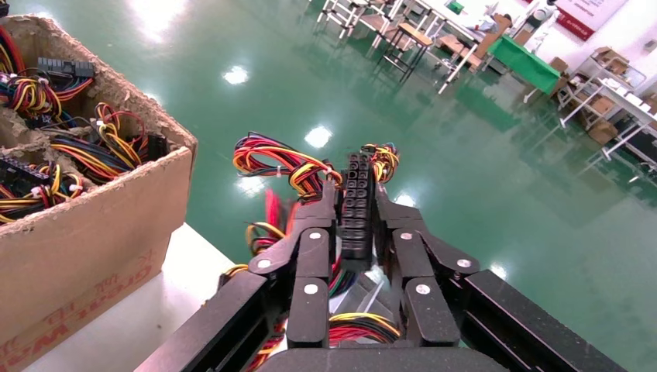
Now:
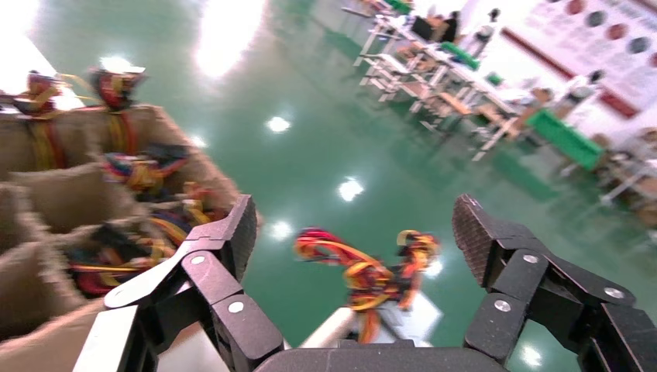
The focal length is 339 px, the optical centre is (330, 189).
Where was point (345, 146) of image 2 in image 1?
[307, 88]
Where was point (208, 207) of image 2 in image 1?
[131, 133]
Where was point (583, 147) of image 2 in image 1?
[542, 72]
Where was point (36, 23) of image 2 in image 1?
out of view
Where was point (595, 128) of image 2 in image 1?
[553, 51]
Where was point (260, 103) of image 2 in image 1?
[209, 47]
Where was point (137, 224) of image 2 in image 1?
[33, 152]
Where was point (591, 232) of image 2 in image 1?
[550, 155]
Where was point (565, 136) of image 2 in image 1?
[525, 61]
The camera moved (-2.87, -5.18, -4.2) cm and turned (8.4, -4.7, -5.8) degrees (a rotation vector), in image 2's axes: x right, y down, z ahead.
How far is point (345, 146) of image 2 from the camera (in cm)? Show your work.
In image 1: (307, 88)
Lens distortion: small
Without the rotation = (307, 88) rotated by (-8.4, 4.7, 5.8) degrees = (343, 140)
Disparity in y = 140 - 146 = -6 px, too small to triangulate
Depth: about 297.3 cm
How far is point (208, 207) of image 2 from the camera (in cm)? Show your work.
In image 1: (131, 133)
Lens distortion: small
Without the rotation = (131, 133) rotated by (-8.4, 4.7, 5.8) degrees = (173, 167)
Disparity in y = 167 - 207 = -40 px
Pixels from centre = 167 - 189 = -22 px
Depth = (focal length * move down - pixels from centre * move ahead) / disparity = (339 * (-5.18) - (-22) * (-4.2)) / (-40) = (-1756.02 - 92.4) / (-40) = -1848.42 / (-40) = 46.2 cm
